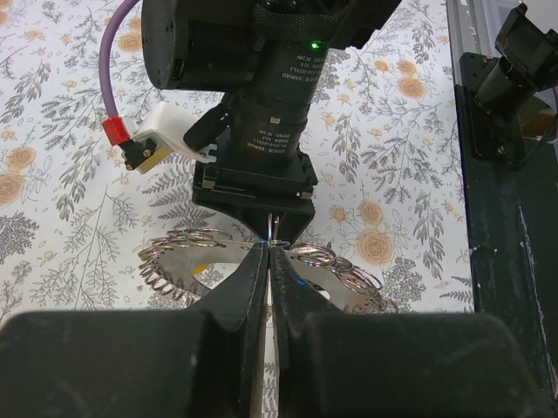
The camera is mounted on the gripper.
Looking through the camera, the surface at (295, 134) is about 258 millimetres away.
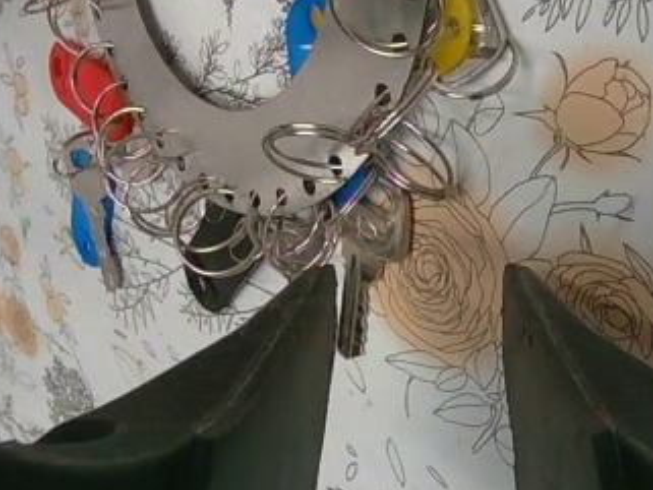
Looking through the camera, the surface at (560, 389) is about 87 millimetres away.
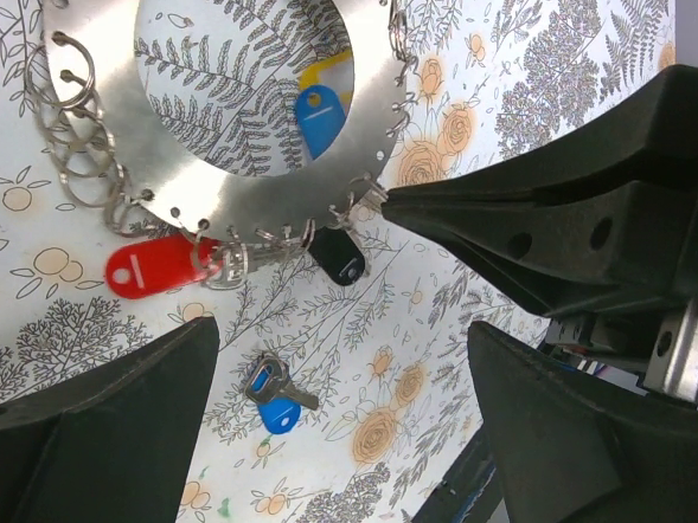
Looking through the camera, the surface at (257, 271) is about 222 millimetres away.
